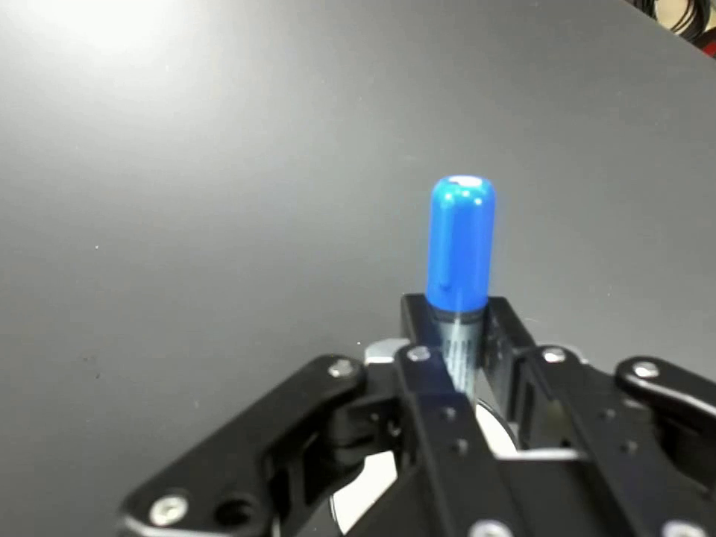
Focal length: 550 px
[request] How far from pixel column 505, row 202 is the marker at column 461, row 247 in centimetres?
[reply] 23 centimeters
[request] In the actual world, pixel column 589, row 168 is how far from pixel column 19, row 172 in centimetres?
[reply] Around 38 centimeters.
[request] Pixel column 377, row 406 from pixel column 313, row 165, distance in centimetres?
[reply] It comes to 27 centimeters.
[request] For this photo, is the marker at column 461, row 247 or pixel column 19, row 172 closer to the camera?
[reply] That's the marker at column 461, row 247.
